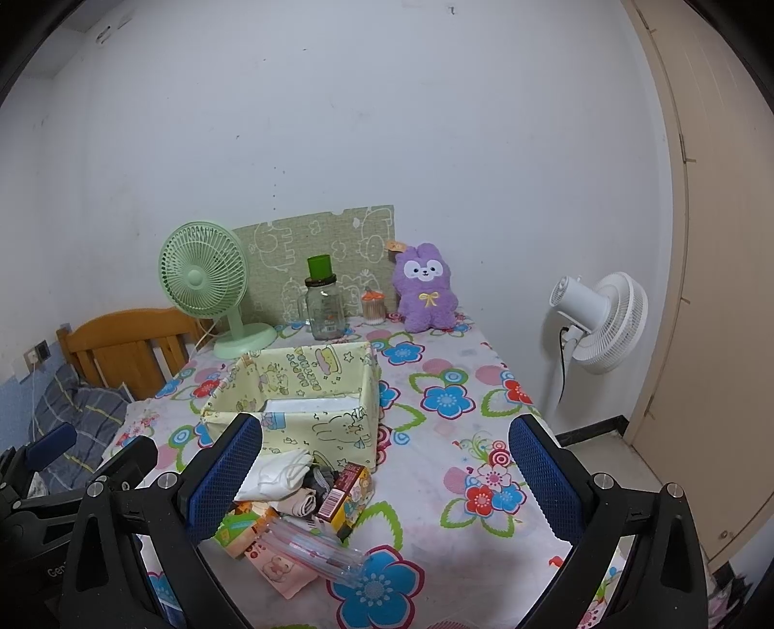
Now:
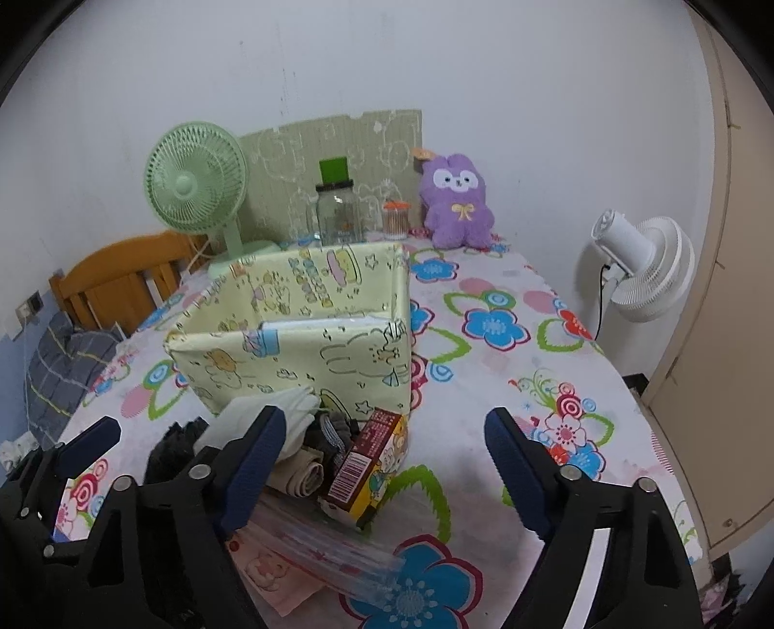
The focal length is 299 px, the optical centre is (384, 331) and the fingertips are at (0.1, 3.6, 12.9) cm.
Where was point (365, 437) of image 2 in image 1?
[341, 480]
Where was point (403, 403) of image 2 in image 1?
[369, 459]
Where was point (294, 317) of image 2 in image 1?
[291, 397]
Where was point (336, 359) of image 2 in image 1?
[323, 432]
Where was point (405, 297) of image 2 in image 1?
[368, 389]
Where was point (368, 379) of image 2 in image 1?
[344, 444]
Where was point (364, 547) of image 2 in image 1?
[343, 549]
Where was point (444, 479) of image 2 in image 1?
[399, 510]
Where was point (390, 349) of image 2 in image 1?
[356, 425]
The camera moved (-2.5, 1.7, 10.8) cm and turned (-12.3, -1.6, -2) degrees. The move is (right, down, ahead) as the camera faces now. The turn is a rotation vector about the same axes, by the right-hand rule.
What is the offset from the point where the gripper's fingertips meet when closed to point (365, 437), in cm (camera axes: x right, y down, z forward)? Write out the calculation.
In image 1: (341, 480)
Lens distortion: too large to triangulate
Depth by eye ≈ 16.9 cm
Right of the camera ≈ -1.1 cm
Down from the camera ≈ 6.3 cm
Offset = (right, down, depth) − fingertips = (-1.1, 6.3, 16.9) − (0.1, 3.6, 12.9) = (-1.2, 2.7, 4.0) cm
Is that point where the fingertips would close? no
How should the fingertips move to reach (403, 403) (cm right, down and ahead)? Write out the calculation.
In image 1: (369, 459)
Lens distortion: small
With the camera's turn undone = (369, 459) rotated by (12.3, 1.6, 2) degrees = (375, 388)
Disparity in x = 375 − 403 = -28 px
Pixels from centre = 375 − 384 = -9 px
Depth = (focal length × move right − pixels from centre × move ahead) / disparity = (299 × (-2.5) − (-9) × 10.8) / (-28) = (-747.5 − (-97.2)) / (-28) = -650.3 / (-28) = 23.2 cm
Right of the camera = (x − centre x) × depth / focal length = (403 − 384) × 23.2 / 299 = 1.5 cm
Down from the camera = (y − centre y) × depth / focal length = (403 − 331) × 23.2 / 299 = 5.6 cm
Offset = (right, down, depth) − fingertips = (1.5, 5.6, 23.2) − (0.1, 3.6, 12.9) = (1.4, 2.0, 10.3) cm
Is that point where the fingertips would close? no
